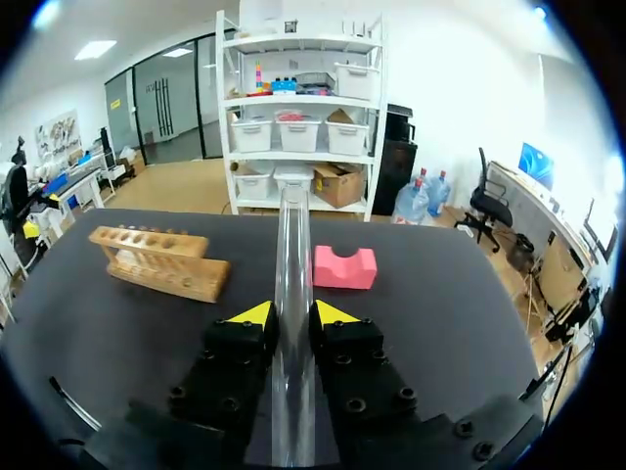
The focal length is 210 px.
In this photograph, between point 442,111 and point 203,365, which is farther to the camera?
point 442,111

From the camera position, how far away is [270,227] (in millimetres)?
385

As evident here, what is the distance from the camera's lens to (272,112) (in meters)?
1.643

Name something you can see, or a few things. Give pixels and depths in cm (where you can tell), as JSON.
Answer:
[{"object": "clear glass test tube", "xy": [291, 265]}, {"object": "pink foam block", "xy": [344, 267], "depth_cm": 27.0}]

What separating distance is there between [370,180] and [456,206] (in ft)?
4.783

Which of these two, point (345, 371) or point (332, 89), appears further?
point (332, 89)

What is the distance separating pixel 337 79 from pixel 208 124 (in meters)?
2.709

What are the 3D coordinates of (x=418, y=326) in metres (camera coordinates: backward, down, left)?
(-0.216, 0.128, -0.153)

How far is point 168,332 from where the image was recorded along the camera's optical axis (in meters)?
0.198

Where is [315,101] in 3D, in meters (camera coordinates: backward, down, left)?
(-1.183, -0.838, -0.100)

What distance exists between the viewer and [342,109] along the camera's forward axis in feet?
5.081

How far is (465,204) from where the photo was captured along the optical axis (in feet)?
6.410

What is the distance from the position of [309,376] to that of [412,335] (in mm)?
189

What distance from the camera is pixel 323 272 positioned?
0.260 meters

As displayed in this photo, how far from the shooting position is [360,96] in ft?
3.654

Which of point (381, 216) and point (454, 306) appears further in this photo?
point (381, 216)

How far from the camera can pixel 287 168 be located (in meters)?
1.637

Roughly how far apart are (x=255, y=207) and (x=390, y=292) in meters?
1.523
